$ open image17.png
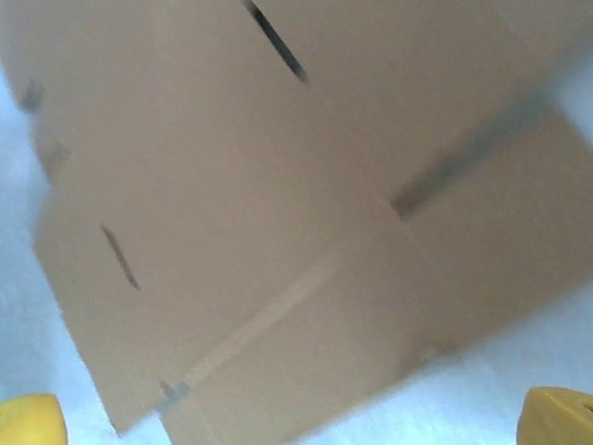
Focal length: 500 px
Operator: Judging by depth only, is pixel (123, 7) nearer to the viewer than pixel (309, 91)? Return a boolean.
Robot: false
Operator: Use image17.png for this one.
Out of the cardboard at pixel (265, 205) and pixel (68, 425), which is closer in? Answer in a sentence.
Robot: That's the cardboard at pixel (265, 205).
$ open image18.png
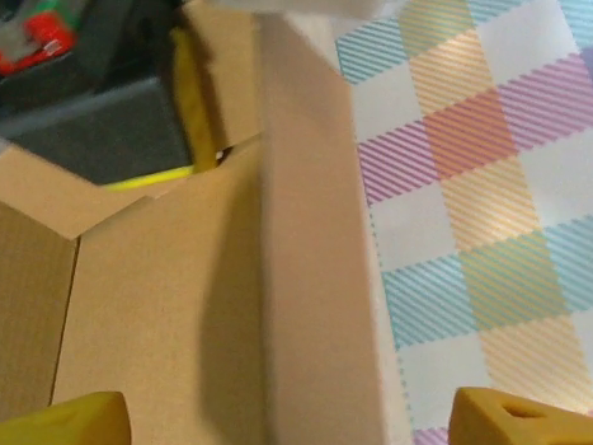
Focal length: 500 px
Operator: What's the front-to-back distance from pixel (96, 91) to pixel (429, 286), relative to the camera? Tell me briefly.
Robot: 43.3 centimeters more distance.
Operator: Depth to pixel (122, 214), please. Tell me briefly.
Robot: Roughly 21.8 centimeters from the viewpoint.
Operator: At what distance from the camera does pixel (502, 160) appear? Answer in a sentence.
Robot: The depth is 55.0 centimeters.
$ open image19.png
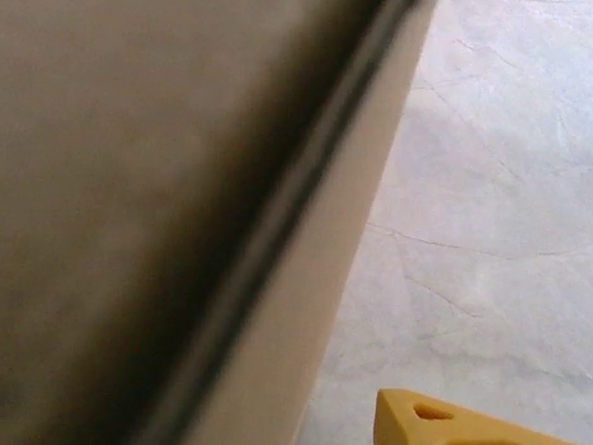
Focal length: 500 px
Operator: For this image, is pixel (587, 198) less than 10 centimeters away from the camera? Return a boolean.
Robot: false
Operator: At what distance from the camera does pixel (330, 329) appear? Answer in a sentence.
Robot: It's roughly 16.9 centimeters from the lens.
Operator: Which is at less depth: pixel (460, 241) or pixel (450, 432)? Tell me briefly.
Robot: Pixel (450, 432), by the look of it.
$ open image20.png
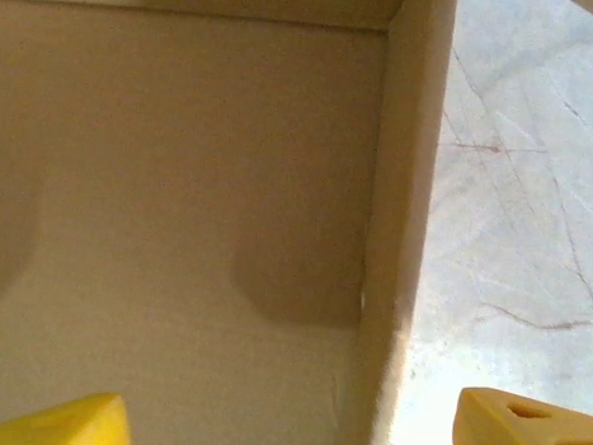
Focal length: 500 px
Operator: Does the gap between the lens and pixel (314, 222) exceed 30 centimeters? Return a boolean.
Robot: false
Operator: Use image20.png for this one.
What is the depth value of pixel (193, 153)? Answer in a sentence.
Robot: I'd estimate 15.3 centimeters.
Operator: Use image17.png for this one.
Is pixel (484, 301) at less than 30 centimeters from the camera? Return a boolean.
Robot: true
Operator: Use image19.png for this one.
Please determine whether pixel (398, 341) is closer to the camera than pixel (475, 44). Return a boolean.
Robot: true
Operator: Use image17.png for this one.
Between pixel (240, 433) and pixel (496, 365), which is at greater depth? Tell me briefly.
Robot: Farther: pixel (240, 433)
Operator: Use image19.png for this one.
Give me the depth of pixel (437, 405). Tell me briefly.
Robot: Maybe 8.3 centimeters.
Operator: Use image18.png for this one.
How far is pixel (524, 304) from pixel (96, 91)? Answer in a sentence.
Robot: They're about 48.3 centimeters apart.
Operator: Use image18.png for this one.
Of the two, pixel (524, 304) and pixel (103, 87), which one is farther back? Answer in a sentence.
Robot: Pixel (524, 304), it's more distant.
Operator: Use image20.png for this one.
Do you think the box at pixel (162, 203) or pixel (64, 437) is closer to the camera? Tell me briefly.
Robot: Going with pixel (64, 437).
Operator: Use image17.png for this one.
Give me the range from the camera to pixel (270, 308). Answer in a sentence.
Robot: I'd say 21.5 centimeters.
